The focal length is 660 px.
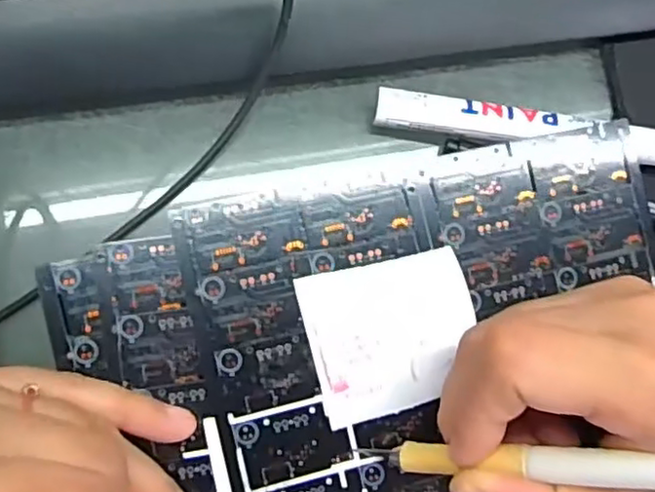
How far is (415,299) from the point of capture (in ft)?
0.722

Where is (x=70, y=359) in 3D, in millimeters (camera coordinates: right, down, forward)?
(-82, 36, 212)

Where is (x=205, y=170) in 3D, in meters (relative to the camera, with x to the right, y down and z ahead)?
(-0.047, -0.029, 0.260)

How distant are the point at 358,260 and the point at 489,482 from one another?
0.272 ft

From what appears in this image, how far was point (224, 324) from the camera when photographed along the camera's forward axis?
21.6cm

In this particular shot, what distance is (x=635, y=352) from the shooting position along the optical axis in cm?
16.1

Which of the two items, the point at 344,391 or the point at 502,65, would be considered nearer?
the point at 344,391

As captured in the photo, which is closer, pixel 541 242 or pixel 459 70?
pixel 541 242

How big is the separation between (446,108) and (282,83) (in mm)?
66

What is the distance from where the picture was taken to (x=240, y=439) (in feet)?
0.695

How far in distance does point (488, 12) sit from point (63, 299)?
195 mm

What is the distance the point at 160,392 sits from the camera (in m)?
0.212

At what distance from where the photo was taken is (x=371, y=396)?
0.217 metres

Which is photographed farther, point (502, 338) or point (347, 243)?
point (347, 243)

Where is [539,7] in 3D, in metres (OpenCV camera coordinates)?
(0.085, -0.095, 0.270)

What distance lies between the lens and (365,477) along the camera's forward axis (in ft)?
0.707

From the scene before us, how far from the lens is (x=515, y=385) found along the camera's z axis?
0.163 m

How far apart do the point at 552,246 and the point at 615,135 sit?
0.158ft

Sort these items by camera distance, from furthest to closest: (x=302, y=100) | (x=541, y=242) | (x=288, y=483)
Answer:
(x=302, y=100) → (x=541, y=242) → (x=288, y=483)

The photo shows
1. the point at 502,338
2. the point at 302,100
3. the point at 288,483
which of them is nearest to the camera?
the point at 502,338

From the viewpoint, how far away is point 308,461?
21.4 cm

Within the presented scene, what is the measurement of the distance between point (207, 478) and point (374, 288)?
0.083 metres
